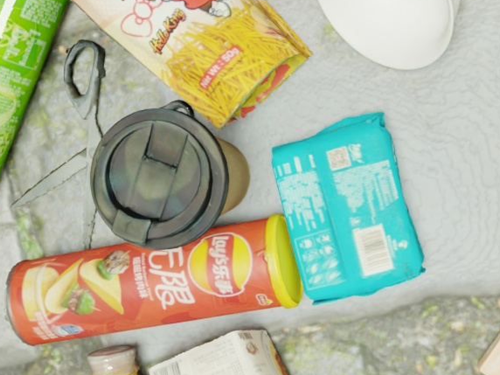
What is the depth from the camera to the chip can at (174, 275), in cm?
61.5
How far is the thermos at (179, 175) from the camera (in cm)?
57.0
